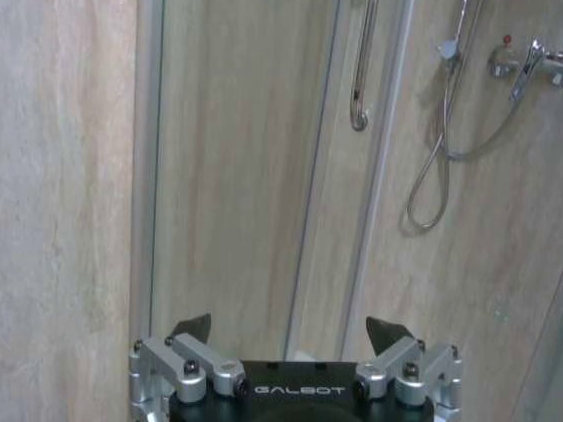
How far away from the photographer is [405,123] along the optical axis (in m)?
1.183

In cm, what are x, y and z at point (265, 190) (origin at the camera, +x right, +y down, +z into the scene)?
(-5.2, -5.0, 109.5)

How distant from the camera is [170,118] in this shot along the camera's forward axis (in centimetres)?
71.3

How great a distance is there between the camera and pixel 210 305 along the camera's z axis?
38.39 inches

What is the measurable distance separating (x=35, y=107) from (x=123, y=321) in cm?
39.9

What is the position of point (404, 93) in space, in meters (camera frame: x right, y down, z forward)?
(0.432, -0.308, 1.172)

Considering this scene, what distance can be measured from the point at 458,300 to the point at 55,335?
118.1cm

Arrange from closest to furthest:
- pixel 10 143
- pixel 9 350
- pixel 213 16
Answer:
pixel 10 143 → pixel 9 350 → pixel 213 16

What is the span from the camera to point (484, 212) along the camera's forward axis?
108.5cm

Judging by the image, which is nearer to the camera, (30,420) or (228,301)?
(30,420)

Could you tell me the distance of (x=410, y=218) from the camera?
120.6 centimetres

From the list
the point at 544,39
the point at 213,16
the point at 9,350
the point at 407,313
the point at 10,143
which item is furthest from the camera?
the point at 407,313

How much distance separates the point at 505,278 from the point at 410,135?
0.462 metres

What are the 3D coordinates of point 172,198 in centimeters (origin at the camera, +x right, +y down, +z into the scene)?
(-25.7, -2.2, 77.0)

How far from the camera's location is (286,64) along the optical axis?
40.08 inches

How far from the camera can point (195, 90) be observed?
0.761 m

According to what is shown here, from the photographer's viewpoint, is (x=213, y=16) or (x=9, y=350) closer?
(x=9, y=350)

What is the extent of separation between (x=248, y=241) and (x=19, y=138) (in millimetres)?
661

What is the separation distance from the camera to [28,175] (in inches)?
22.11

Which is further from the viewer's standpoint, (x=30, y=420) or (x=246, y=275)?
(x=246, y=275)

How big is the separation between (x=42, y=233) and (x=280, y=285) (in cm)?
84.8

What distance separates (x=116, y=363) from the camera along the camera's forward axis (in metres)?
0.781

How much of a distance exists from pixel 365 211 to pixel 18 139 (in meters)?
0.579
